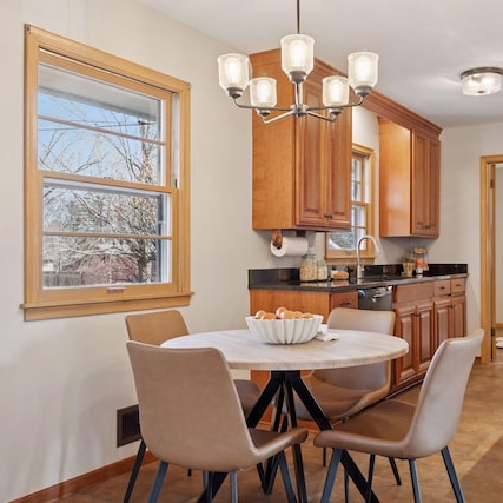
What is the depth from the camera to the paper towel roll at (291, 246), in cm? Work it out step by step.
Edge pixels: (269, 247), (308, 245)
True size parallel to the image plane ≈ 27.2 cm
Size in the image = √((308 − 269)² + (247 − 245)²) = 39 px
Focal length ≈ 570 px
Distance from the camera = focal length × true size ÷ size in the image = 570 × 27.2 ÷ 39 = 397.5 cm
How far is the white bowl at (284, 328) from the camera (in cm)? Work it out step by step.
Edge pixels: (246, 324), (322, 322)
True size parallel to the image plane ≈ 30.1 cm
Size in the image = √((322 − 246)² + (324 − 322)²) = 76 px
Distance from the camera = focal length × true size ÷ size in the image = 570 × 30.1 ÷ 76 = 225.8 cm
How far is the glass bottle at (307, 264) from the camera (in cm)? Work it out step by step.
Edge pixels: (308, 250), (308, 282)
True size parallel to the image plane ≈ 23.3 cm
Size in the image = 282 − 250 = 32 px
Distance from the camera = focal length × true size ÷ size in the image = 570 × 23.3 ÷ 32 = 415.0 cm
